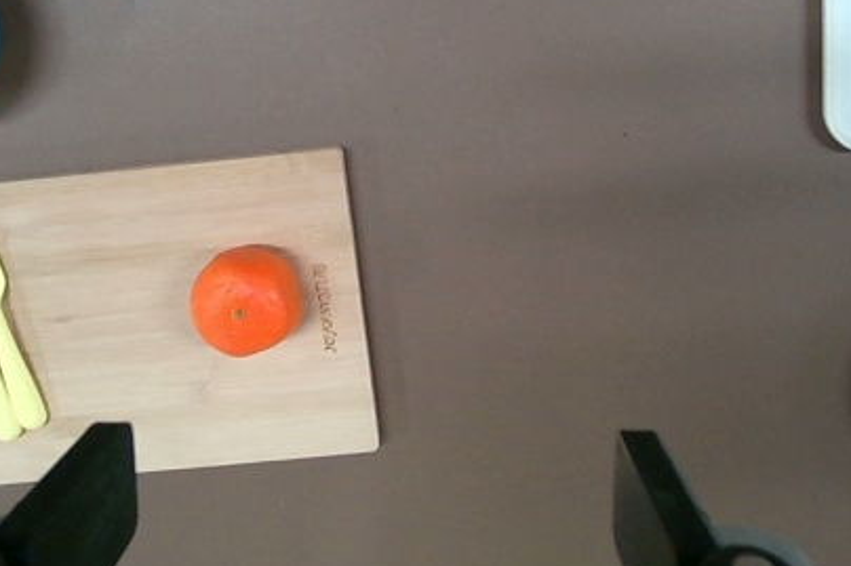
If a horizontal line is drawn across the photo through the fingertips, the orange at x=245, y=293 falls above it.
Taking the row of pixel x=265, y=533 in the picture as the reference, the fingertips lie above it.
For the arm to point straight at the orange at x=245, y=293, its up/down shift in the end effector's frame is 5.5 centimetres down.
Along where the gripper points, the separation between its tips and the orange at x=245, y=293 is 37.4 centimetres.
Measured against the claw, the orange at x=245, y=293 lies left.
